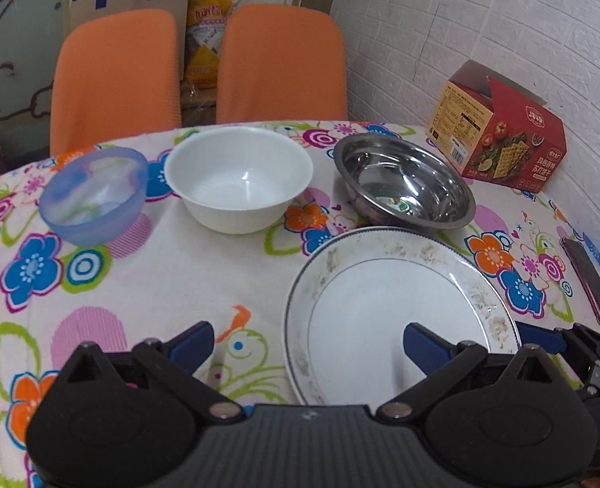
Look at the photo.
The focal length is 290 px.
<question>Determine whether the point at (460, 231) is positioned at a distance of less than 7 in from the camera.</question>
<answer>nope</answer>
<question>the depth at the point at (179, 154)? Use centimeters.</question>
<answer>21.4 cm</answer>
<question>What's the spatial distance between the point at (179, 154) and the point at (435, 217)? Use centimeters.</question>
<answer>23.2 cm</answer>
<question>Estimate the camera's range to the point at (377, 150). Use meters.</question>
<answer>0.284 m</answer>
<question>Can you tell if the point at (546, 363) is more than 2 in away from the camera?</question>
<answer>yep</answer>
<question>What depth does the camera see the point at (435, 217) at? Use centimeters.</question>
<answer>25.3 cm</answer>
